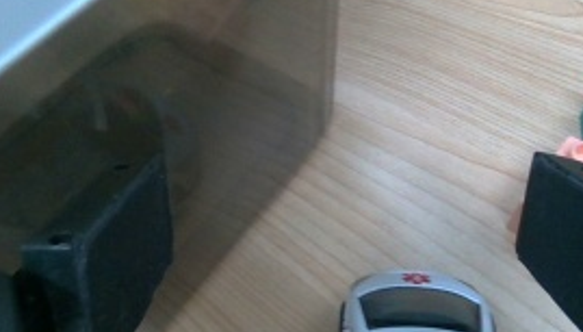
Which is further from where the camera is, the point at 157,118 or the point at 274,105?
the point at 274,105

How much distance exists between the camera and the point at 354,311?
12.4 centimetres

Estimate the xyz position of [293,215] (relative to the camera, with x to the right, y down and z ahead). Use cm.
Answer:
(0.1, 1.8, 17.0)

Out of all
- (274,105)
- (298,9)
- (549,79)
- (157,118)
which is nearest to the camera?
(157,118)

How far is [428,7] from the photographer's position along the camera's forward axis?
8.64 inches

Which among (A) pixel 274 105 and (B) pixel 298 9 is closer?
(B) pixel 298 9

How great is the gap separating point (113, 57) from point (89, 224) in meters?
0.028

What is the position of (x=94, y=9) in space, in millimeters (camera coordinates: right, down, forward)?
(-33, -26, 79)

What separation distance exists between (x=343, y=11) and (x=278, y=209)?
0.358ft

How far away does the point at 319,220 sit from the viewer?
0.168 meters

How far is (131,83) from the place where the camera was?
84mm

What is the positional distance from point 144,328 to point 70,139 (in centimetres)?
9.7

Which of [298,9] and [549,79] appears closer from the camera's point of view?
[298,9]

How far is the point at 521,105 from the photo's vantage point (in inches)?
7.23

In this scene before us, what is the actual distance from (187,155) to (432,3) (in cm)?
16.2

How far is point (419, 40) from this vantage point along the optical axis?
0.210 m

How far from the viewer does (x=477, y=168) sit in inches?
6.76

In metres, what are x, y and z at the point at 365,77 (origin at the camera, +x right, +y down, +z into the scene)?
(0.032, -0.038, 0.202)

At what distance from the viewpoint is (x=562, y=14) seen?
206 millimetres

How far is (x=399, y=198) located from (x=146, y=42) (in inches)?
4.45

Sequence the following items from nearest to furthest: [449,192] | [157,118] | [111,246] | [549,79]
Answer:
[111,246] → [157,118] → [449,192] → [549,79]

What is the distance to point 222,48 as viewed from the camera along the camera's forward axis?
99 millimetres

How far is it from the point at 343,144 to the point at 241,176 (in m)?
0.050
